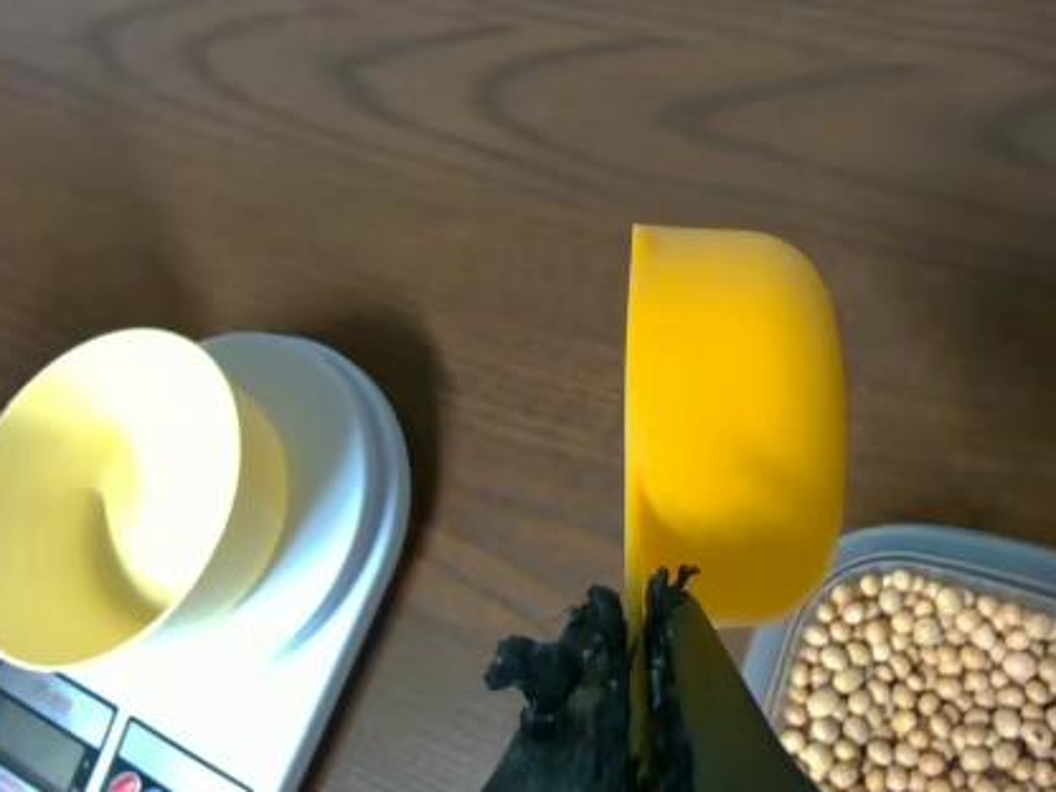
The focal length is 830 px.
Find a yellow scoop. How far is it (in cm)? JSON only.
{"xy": [734, 366], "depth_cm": 11.3}
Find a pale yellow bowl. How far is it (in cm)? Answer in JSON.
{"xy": [120, 516], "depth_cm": 32.7}
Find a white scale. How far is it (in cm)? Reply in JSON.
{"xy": [153, 742], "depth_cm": 31.0}
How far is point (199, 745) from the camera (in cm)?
30.4
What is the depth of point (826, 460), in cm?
11.3
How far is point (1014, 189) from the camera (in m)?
0.328
